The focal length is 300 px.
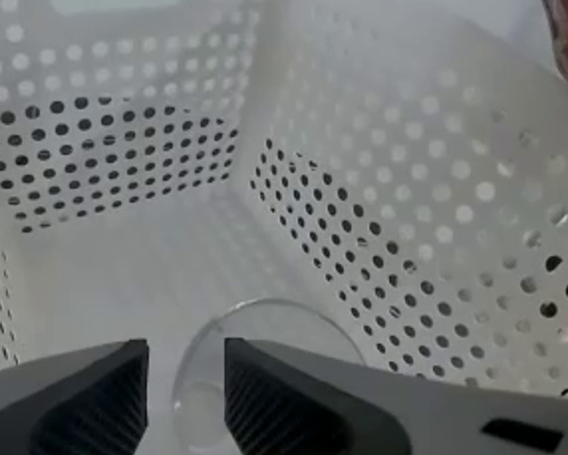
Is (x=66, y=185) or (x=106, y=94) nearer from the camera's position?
(x=106, y=94)

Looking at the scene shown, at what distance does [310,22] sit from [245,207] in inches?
6.35

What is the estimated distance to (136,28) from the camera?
0.418 feet

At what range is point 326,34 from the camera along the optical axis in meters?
0.172

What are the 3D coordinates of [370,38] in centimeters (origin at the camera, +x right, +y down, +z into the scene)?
(5.5, -10.5, 15.7)

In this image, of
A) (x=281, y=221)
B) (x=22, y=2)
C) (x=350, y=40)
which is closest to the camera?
(x=22, y=2)

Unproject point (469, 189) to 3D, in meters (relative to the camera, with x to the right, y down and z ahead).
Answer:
(0.100, -0.018, 0.159)

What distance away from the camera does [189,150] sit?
0.713 feet

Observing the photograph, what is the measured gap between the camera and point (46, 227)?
0.182m

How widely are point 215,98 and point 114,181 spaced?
0.098 meters

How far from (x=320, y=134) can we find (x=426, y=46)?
0.284 ft

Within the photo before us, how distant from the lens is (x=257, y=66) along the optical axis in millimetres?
200

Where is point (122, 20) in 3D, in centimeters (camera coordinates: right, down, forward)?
(-7.9, -11.0, 11.9)

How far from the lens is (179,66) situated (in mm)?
163

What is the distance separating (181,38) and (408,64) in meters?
0.129

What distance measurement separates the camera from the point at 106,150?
17.1 centimetres

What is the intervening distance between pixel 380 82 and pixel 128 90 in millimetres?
149

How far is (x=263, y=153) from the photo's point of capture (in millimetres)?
247

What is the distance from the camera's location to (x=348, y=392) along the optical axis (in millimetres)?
74

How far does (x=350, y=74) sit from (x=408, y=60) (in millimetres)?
36

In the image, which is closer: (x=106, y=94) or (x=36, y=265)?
(x=106, y=94)

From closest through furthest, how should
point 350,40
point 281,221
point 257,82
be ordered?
point 350,40 → point 257,82 → point 281,221

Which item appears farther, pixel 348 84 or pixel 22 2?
pixel 348 84
